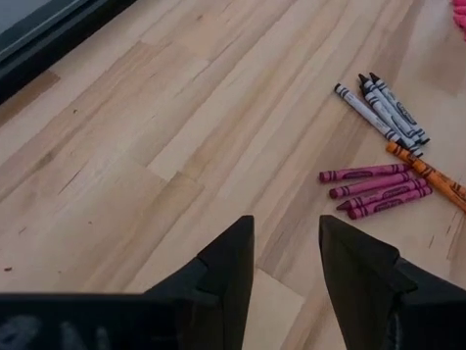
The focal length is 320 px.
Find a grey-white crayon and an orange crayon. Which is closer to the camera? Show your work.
Grey-white crayon: at (343, 91), depth ≈ 31.3 cm
Orange crayon: at (423, 169), depth ≈ 28.4 cm
Comparison: 28.4 < 31.3
Answer: orange crayon
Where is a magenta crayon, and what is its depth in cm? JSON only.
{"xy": [357, 213], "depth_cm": 26.1}
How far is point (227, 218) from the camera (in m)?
0.251
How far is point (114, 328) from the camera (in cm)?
3.5
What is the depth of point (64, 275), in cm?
21.7
